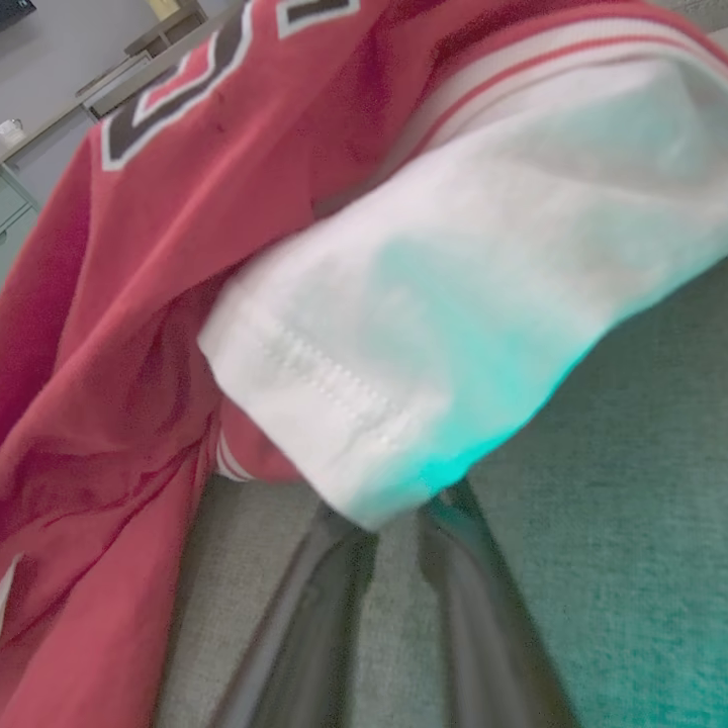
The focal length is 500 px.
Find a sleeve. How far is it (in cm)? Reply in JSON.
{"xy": [516, 254], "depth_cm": 8.0}
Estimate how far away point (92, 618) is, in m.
0.138
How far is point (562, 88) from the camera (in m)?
0.092
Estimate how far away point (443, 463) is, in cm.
7.7
